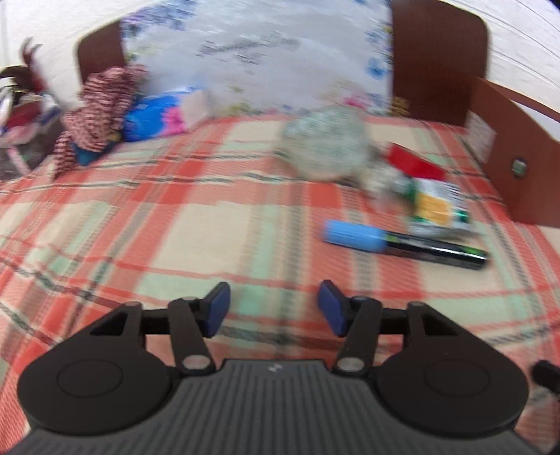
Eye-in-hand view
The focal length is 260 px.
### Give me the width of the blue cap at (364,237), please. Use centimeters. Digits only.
1.7

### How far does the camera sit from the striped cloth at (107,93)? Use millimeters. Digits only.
321

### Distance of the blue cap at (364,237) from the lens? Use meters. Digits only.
0.172

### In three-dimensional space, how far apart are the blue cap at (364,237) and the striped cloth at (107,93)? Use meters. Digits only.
0.424

